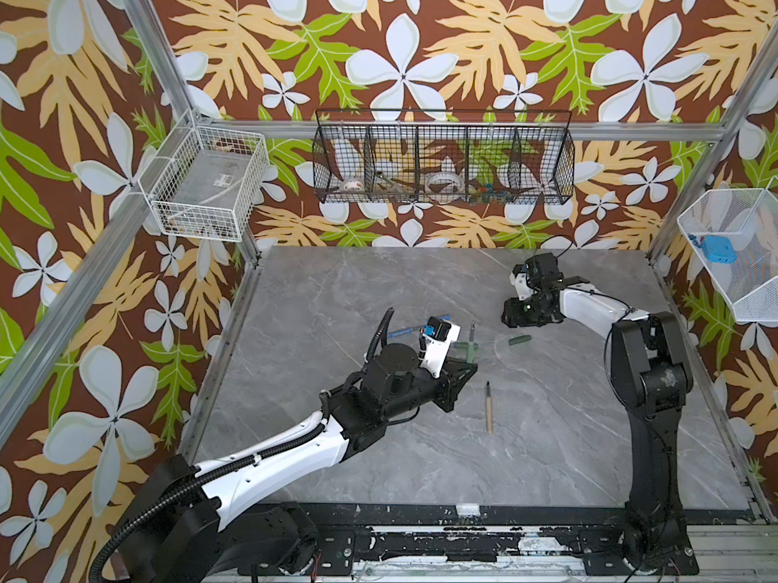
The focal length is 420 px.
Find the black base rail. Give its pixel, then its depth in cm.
(359, 540), 77.2 cm
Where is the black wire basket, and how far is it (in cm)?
(370, 155), 98.6 cm
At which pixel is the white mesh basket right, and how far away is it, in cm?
(773, 259), 82.4 cm
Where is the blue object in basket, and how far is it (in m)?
(719, 249), 0.872 m
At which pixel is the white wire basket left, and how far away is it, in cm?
(205, 182), 87.4 cm
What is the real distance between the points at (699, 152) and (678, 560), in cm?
88.1
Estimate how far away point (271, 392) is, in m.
0.96
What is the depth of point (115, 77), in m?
0.72
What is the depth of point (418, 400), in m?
0.66
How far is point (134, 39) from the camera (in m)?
0.78
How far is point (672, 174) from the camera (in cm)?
106.7
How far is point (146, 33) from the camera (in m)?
0.79
